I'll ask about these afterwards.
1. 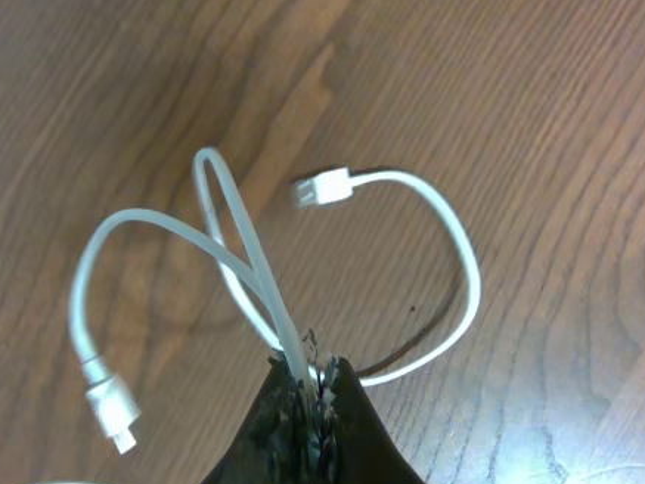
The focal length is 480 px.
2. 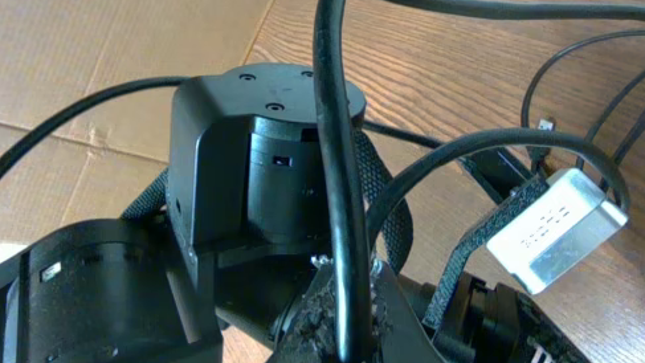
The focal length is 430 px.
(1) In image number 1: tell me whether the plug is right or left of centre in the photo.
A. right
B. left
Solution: B
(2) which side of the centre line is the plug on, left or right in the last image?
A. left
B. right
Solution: B
